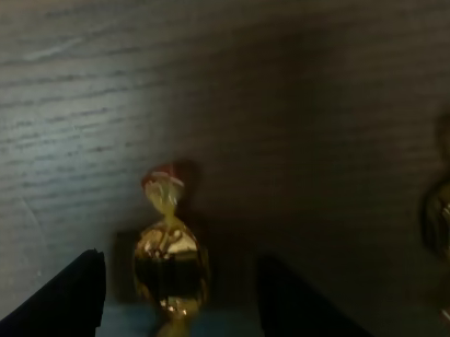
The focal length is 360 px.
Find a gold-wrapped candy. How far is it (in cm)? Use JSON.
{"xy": [171, 264], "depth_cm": 9.3}
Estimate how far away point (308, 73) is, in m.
0.10
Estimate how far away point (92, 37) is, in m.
0.10
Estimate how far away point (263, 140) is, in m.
0.10
